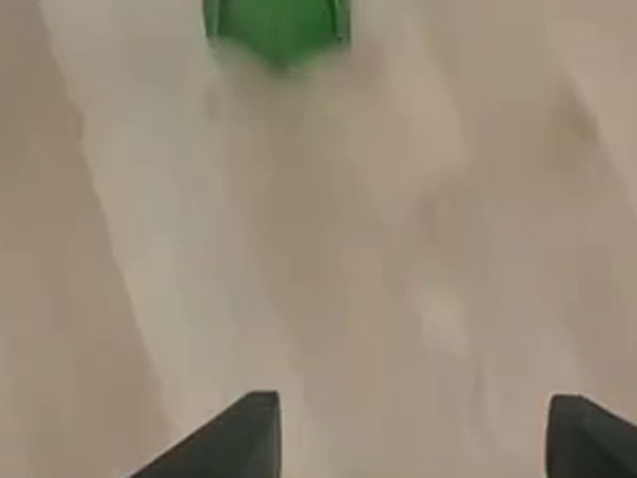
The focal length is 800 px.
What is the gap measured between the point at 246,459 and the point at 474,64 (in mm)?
271

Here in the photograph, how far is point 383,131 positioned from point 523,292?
8.3 cm

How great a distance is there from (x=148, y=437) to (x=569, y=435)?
0.209 meters

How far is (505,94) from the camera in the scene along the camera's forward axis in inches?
12.59

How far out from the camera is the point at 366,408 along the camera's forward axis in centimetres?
28.1

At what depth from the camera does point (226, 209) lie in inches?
11.98

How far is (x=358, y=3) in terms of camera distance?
1.095 ft

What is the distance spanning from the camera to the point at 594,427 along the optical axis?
0.092 meters

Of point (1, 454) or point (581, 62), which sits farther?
point (581, 62)

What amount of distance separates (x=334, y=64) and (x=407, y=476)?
16.4cm

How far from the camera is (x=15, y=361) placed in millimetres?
287

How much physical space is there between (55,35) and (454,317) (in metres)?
0.197

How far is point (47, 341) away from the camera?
289 mm

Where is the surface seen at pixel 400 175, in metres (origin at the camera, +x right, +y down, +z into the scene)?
(0.032, -0.024, 0.309)

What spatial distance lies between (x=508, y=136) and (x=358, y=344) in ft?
0.338

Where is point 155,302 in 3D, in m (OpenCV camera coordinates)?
(-0.060, 0.024, 0.293)

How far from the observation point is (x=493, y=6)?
1.094 ft

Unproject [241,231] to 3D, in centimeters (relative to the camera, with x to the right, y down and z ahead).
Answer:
(-2.9, -0.2, 30.2)

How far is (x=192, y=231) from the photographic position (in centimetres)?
30.2
